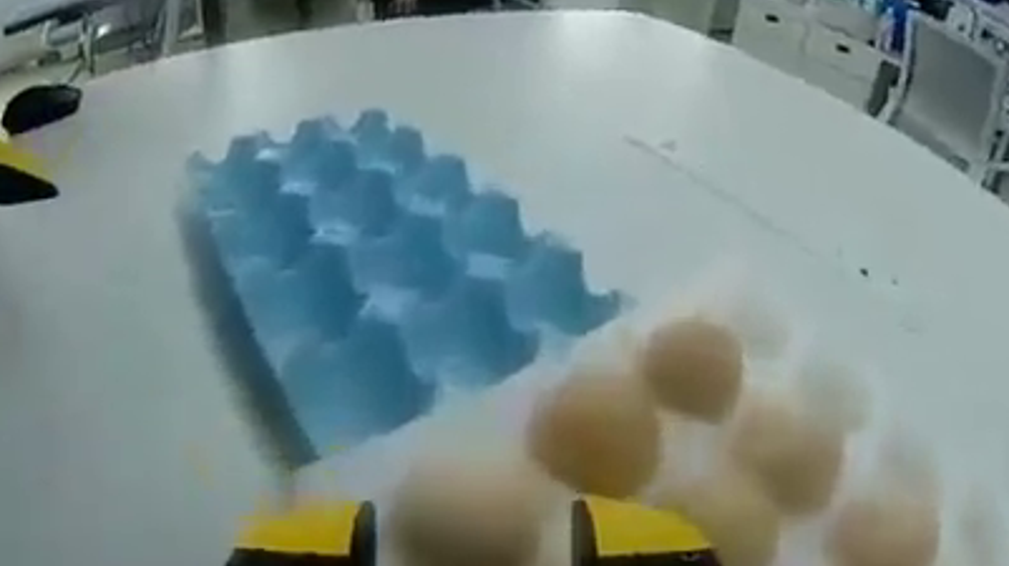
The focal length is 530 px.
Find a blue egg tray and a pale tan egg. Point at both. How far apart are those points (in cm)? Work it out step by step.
Blue egg tray: at (373, 288), depth ≈ 21.5 cm
Pale tan egg: at (597, 426), depth ≈ 15.2 cm
Difference in the image plane ≈ 8.7 cm
Depth difference = 21.5 − 15.2 = 6.3 cm
Total distance = √(difference in the image plane² + depth difference²) = √(8.7² + 6.3²) = 10.7 cm
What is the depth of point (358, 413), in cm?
17.3
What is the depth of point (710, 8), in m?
3.290
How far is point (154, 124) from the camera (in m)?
0.405
